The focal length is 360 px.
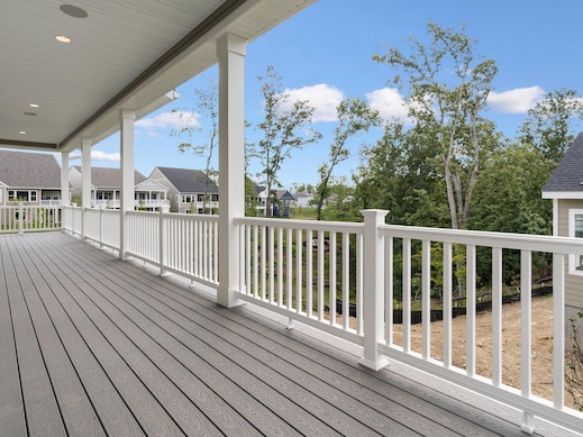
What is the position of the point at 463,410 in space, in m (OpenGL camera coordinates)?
(0.82, -0.92, -1.78)

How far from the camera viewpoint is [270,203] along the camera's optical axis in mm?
10586

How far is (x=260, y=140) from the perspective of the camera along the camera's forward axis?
11.3 m

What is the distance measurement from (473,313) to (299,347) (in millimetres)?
1173

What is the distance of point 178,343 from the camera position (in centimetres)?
254

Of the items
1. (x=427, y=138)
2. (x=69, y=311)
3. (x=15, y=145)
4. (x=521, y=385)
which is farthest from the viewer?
(x=15, y=145)

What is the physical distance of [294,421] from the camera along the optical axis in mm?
1653

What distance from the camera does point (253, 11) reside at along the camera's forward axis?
299 cm

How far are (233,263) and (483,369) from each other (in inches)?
139

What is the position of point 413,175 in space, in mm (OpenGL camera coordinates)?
(2314, 814, -6905)

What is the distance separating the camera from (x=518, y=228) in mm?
3201

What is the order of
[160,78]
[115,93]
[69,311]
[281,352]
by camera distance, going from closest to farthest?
[281,352] → [69,311] → [160,78] → [115,93]

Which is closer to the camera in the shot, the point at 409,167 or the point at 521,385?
the point at 521,385

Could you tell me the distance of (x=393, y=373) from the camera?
84.5 inches

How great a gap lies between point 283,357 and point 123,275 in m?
3.28

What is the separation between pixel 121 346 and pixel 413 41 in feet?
21.6

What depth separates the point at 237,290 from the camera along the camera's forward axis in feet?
11.2

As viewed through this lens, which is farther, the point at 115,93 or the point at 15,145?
the point at 15,145

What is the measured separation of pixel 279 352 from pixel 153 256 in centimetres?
328

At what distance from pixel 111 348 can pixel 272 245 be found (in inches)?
54.5

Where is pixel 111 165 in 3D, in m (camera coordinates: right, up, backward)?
(-14.67, 4.31, -28.67)

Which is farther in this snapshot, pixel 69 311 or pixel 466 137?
pixel 466 137

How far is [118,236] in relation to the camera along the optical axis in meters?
6.31
